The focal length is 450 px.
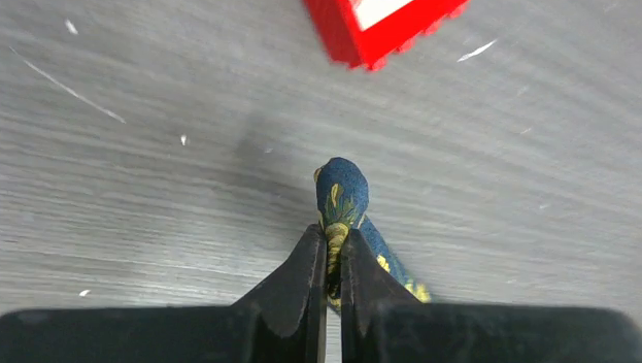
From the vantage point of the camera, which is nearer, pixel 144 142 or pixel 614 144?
pixel 144 142

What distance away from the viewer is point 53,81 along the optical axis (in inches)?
6.48

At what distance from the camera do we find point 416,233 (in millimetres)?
243

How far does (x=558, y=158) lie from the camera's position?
0.278 metres

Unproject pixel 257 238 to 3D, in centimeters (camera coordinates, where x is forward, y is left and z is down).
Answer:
(20.6, 2.9, 2.6)

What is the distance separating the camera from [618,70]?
0.941 feet

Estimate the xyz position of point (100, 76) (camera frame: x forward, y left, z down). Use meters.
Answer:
(0.170, 0.083, -0.039)

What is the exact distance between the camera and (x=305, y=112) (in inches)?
8.07

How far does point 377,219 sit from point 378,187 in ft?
0.056

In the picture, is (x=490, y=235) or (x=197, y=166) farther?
(x=490, y=235)

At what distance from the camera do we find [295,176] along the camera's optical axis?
209mm

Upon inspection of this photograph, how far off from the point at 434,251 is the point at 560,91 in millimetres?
128

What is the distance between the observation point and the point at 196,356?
3.2 cm

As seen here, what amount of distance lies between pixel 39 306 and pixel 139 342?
0.176 m

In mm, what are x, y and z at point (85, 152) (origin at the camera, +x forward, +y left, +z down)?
(172, 90, -11)

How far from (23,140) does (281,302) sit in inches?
5.25

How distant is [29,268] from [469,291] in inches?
8.85

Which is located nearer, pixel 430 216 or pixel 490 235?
pixel 430 216

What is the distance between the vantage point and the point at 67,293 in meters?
0.178

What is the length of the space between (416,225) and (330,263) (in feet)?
0.446

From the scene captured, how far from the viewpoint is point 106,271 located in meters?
0.183

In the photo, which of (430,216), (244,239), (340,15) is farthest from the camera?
(430,216)

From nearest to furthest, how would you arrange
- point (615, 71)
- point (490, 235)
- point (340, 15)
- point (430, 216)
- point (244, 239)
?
point (340, 15), point (244, 239), point (430, 216), point (490, 235), point (615, 71)
